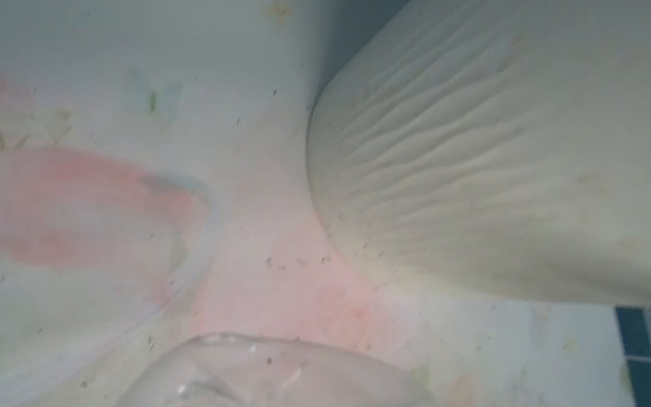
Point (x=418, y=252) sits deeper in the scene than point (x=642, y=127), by 126 mm.
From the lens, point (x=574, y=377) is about 540 mm away.
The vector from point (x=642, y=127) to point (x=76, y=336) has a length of 301 mm.
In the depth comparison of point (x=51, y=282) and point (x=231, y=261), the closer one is point (x=51, y=282).
